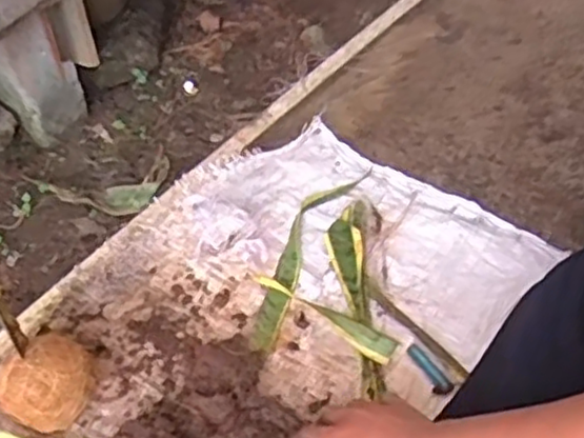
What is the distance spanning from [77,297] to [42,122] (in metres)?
0.224

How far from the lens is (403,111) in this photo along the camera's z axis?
38.82 inches

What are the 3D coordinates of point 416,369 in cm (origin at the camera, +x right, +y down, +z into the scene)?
(13.0, 15.7, 76.9)

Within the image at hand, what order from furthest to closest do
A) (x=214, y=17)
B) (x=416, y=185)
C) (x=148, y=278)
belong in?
(x=214, y=17), (x=416, y=185), (x=148, y=278)

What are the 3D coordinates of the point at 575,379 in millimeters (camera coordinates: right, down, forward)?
(257, 146, 661)

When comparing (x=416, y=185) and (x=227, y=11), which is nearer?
(x=416, y=185)

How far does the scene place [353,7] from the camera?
43.13 inches

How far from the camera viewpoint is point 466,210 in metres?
0.896

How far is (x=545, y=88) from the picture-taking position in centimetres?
103.6

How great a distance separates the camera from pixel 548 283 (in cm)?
64.1

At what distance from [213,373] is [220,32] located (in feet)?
1.709

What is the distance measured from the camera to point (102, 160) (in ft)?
2.987

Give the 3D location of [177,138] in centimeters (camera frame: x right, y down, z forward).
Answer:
(-14.4, -10.1, 93.4)

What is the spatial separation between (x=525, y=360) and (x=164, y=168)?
47.2 cm

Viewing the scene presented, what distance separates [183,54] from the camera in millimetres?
1014

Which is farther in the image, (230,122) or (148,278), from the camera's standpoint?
(230,122)

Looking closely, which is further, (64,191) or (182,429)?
(64,191)

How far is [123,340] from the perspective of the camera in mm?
779

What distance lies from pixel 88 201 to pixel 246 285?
21.6 cm

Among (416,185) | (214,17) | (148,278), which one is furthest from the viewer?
(214,17)

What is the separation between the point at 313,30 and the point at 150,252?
396mm

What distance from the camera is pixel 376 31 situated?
1.067m

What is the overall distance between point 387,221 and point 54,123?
0.417 m
